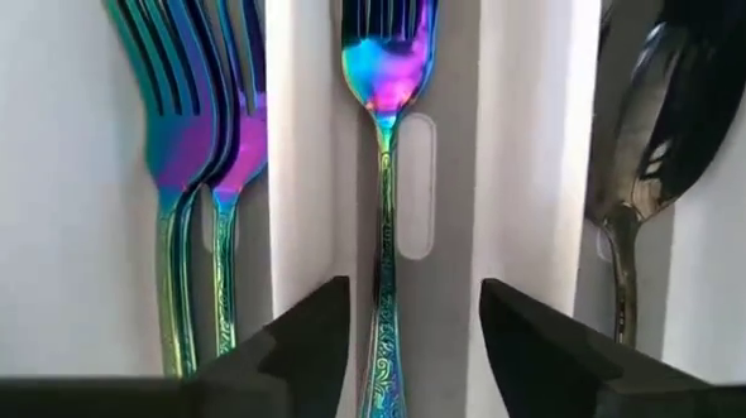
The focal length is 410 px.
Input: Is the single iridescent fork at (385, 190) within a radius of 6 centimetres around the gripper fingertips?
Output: yes
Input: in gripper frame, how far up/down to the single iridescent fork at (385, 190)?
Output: up 2.6 centimetres
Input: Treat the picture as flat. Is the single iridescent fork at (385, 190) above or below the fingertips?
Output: above
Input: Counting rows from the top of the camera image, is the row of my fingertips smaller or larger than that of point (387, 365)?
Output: smaller
